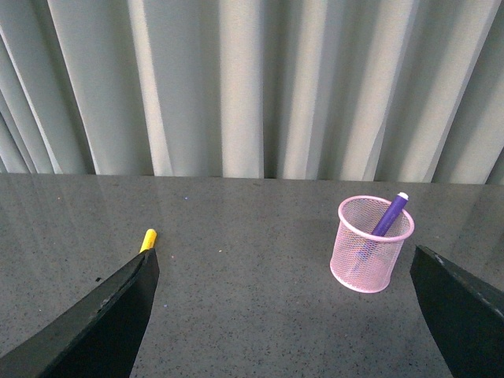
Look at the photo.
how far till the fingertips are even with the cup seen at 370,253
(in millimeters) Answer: Still 207 millimeters.
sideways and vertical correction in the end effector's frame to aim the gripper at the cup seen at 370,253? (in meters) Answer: The alignment correction needed for the cup seen at 370,253 in gripper coordinates is 0.131 meters right and 0.176 meters down.
